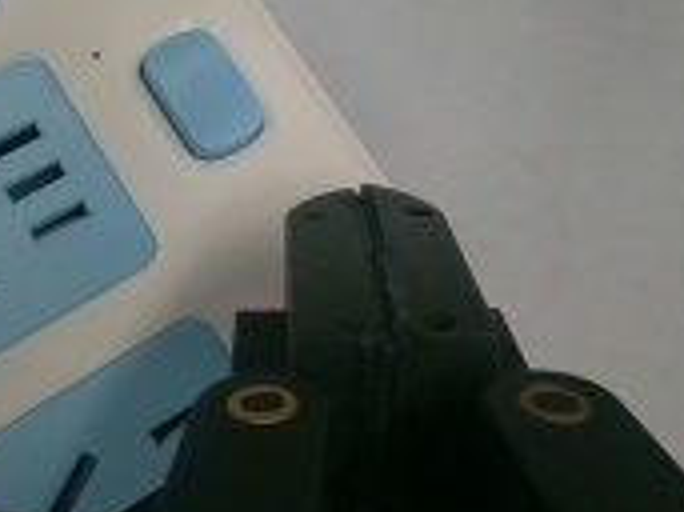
Prompt: Does the spot at pixel <518, 250> lie beyond 20 centimetres of the camera?
Response: No

Prompt: Need depth of the spot at pixel <222, 30> from the camera. Roughly is fine. Don't use digits.
Response: Twelve centimetres

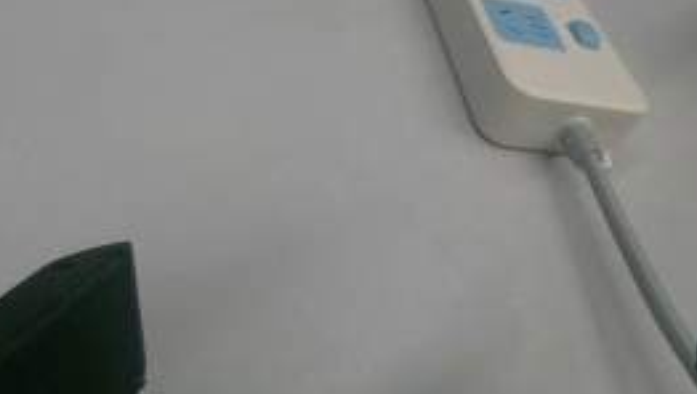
Prompt: Does the spot at pixel <413, 14> lie beyond 69 centimetres of the camera?
Response: No

Prompt: Need depth of the spot at pixel <589, 195> from the camera. Roughly is fine. Don't use digits.
Response: Twenty-four centimetres

